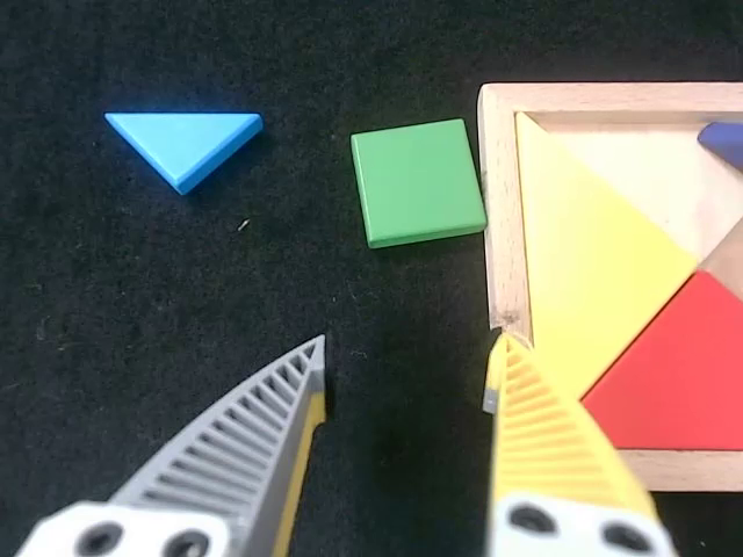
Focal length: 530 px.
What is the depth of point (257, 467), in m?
0.088
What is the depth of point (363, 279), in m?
0.157
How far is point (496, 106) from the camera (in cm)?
16.5
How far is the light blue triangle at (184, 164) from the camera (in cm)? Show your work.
True span ~ 2.5 cm
Endpoints: (184, 113), (184, 194)
Span in pixels = 194 - 113 = 81 px
Depth = focal length * true span / span in pixels = 530 * 2.5 / 81 = 16.4 cm
